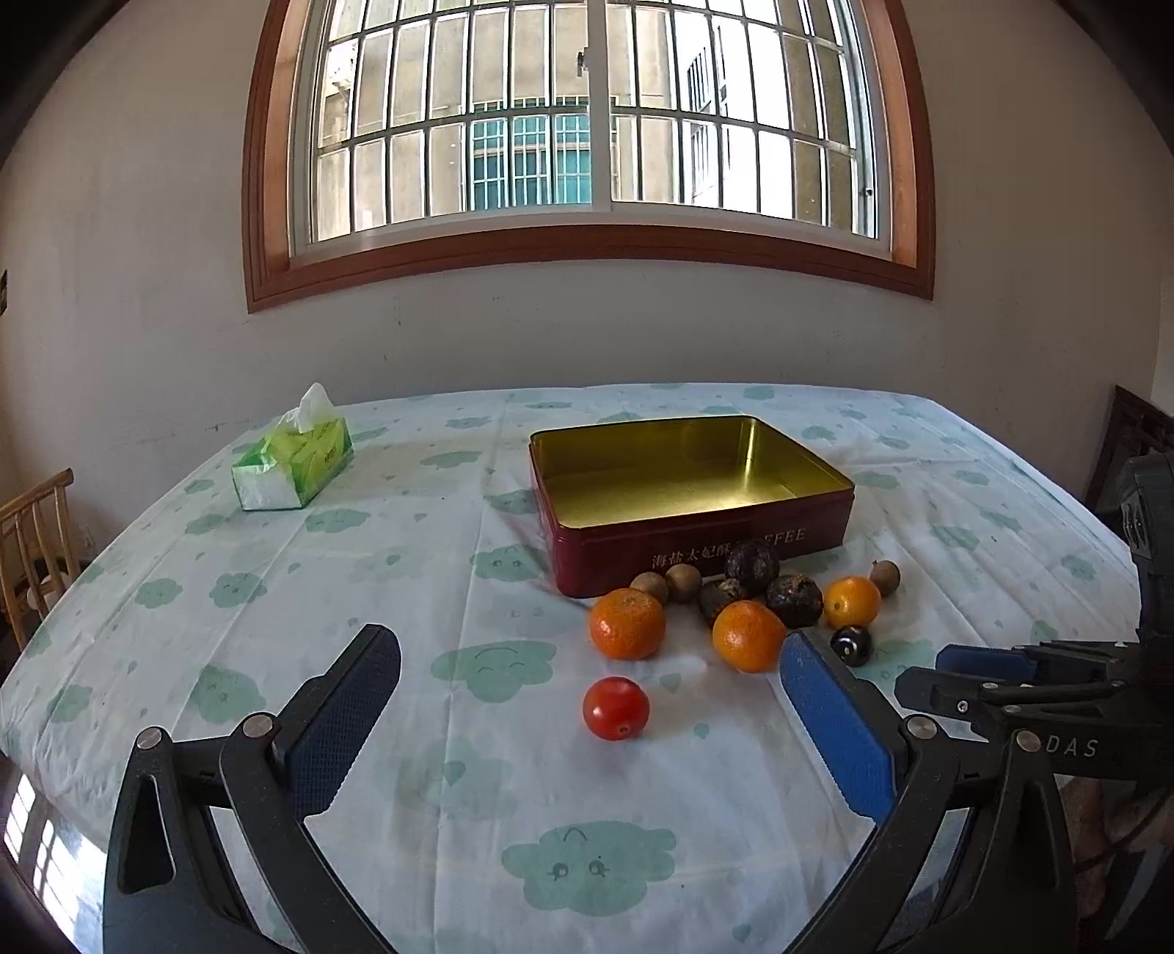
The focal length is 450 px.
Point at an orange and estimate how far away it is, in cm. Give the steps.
Position in the image: (625, 624)
Opposite edges: (588, 624), (665, 624)
Size in the image = 665 - 588 = 77 px
Real size ≈ 4.1 cm
Depth = focal length * real size / size in the image = 450 * 4.1 / 77 = 24.0 cm
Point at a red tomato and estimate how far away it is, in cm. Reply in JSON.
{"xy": [613, 704], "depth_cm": 18.8}
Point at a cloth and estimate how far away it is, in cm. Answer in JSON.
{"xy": [483, 823], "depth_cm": 15.2}
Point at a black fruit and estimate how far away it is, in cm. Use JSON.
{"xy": [797, 601], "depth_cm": 24.5}
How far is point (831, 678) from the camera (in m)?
0.082
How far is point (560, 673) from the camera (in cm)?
23.2
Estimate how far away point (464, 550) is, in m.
0.335
